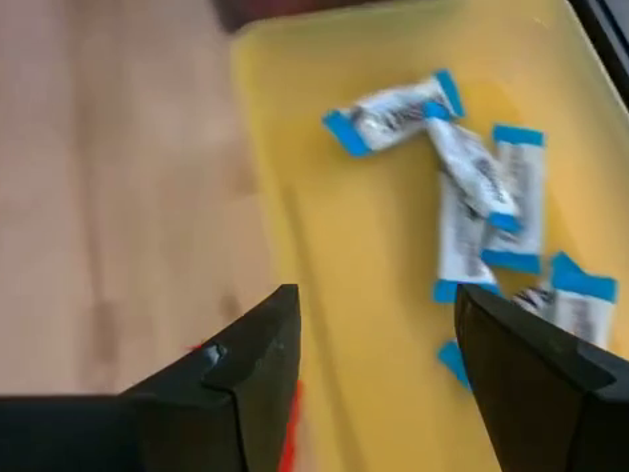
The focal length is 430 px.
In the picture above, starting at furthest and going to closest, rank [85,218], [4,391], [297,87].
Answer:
1. [297,87]
2. [85,218]
3. [4,391]

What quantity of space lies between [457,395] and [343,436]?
0.208ft

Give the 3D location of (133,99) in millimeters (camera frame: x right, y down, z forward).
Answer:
(-115, -88, 287)

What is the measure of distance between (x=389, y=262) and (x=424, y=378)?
0.066 metres

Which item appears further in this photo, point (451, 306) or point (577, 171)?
point (577, 171)

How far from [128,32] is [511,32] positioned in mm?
252

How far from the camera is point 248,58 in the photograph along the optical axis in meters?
0.222

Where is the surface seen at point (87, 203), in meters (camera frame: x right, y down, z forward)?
(-0.132, -0.019, 0.263)

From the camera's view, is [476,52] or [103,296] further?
[476,52]

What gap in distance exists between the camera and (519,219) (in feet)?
0.776

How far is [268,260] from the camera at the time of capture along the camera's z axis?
25.0cm

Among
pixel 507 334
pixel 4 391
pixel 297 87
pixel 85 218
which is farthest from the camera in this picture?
pixel 297 87

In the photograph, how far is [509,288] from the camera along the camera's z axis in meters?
0.237

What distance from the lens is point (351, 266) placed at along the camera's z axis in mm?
248

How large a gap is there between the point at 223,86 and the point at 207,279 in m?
0.130

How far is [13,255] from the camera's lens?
0.253m

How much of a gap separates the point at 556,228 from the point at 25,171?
1.049 ft

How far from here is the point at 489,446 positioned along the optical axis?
0.704 ft

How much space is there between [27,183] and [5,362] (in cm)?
10.2

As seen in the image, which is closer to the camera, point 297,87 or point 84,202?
point 84,202

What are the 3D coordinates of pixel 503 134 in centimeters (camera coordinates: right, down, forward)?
(11.6, -6.3, 25.8)

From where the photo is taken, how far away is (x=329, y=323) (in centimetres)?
23.7

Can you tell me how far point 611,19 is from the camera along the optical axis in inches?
11.52
